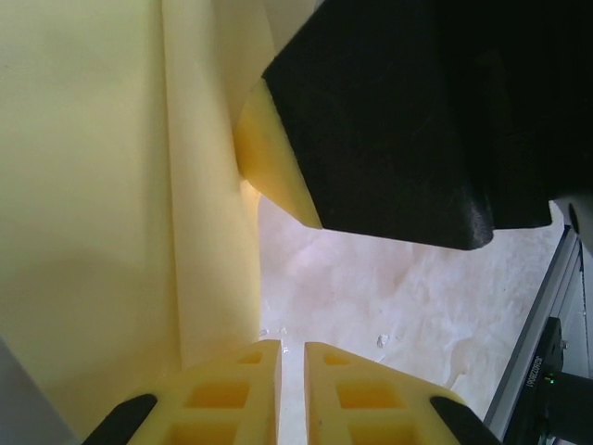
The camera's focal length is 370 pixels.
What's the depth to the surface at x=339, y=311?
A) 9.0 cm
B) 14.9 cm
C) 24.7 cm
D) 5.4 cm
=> B) 14.9 cm
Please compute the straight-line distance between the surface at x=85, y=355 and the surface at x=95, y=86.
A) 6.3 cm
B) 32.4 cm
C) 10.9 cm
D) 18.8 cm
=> A) 6.3 cm
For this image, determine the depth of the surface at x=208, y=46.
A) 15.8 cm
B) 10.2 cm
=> B) 10.2 cm
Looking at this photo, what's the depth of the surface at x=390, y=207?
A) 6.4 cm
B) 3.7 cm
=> A) 6.4 cm
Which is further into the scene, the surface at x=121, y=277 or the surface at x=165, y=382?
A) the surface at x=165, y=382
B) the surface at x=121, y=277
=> B) the surface at x=121, y=277
